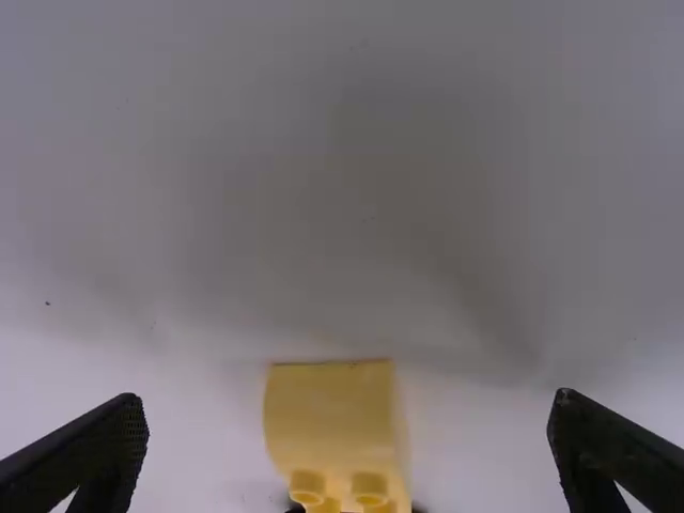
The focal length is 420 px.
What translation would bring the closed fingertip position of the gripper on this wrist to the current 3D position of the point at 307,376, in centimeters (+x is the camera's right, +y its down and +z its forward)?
(-1.0, -0.6, 1.0)

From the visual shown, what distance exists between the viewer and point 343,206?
73 mm

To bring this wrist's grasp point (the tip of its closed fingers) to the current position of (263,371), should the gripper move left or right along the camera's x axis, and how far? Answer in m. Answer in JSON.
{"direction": "left", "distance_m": 0.022}

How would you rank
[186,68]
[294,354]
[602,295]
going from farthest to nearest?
[294,354] > [602,295] > [186,68]

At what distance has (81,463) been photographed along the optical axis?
0.241 ft

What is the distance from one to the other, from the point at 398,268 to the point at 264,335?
0.128 ft

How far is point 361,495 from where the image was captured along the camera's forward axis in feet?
0.35

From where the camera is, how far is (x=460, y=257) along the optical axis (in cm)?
7.8

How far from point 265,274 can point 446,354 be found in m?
0.05

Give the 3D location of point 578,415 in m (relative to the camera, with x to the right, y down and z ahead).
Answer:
(0.047, 0.031, 0.083)

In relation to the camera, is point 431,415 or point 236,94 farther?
point 431,415

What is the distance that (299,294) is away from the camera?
9.0 cm

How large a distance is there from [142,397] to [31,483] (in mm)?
69

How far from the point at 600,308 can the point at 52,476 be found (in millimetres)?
102

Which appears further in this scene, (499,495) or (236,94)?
(499,495)

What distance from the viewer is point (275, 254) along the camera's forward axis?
0.271ft

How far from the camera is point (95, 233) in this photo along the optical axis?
84mm

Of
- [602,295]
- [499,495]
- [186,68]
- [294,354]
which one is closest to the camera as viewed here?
[186,68]

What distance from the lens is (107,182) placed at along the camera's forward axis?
0.07 meters

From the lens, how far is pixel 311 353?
0.10m

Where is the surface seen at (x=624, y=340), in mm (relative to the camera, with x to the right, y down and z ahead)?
(60, 17, 88)

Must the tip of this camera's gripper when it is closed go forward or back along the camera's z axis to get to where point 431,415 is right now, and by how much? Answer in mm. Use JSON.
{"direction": "forward", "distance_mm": 23}

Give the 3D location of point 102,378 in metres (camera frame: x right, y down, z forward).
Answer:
(-0.072, 0.035, 0.125)

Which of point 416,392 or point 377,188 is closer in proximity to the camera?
point 377,188

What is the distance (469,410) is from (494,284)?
0.161 ft

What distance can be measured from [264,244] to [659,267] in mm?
73

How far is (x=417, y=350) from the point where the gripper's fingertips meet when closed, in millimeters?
22
